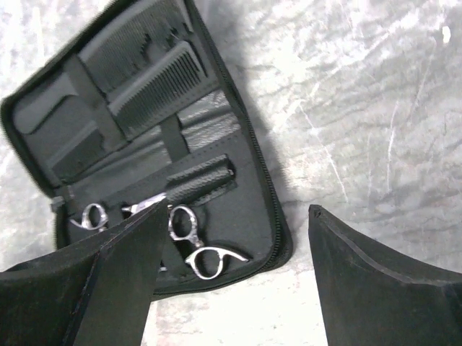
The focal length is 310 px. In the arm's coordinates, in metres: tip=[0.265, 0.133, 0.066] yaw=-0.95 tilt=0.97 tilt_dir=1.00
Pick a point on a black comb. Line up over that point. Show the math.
Black comb: pixel (151, 23)
Spot straight below the gripper: (278, 202)
Offset right in the picture: about -0.078 m
Offset up in the picture: about 0.117 m
Picture right, in the arm's axes = (cos(yaw), sin(yaw)) = (cos(-0.95), sin(-0.95)) = (0.582, -0.813)
Picture up, in the arm's axes = (-sin(yaw), cos(yaw)) = (0.813, 0.582)
Move = offset right * picture right + offset up * picture up = -0.078 * (0.582, -0.813) + 0.117 * (0.813, 0.582) = (0.050, 0.132) m
Goal = tip + move = (0.265, 0.133) + (0.050, 0.132) = (0.315, 0.265) m
Length of the move = sqrt(0.050^2 + 0.132^2) = 0.141 m
Already lined up (within 0.02 m)? 0.141 >= 0.02, so no
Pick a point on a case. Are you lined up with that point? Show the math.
Case: pixel (126, 124)
Spot straight below the gripper: (278, 202)
Offset right in the picture: about -0.122 m
Offset up in the picture: about 0.055 m
Picture right, in the arm's axes = (cos(yaw), sin(yaw)) = (cos(-0.95), sin(-0.95)) = (0.582, -0.813)
Picture up, in the arm's axes = (-sin(yaw), cos(yaw)) = (0.813, 0.582)
Move = offset right * picture right + offset up * picture up = -0.122 * (0.582, -0.813) + 0.055 * (0.813, 0.582) = (-0.026, 0.131) m
Goal = tip + move = (0.265, 0.133) + (-0.026, 0.131) = (0.239, 0.264) m
Length of the move = sqrt((-0.026)^2 + 0.131^2) = 0.134 m
Lined up (within 0.02 m)? 0.134 >= 0.02, so no
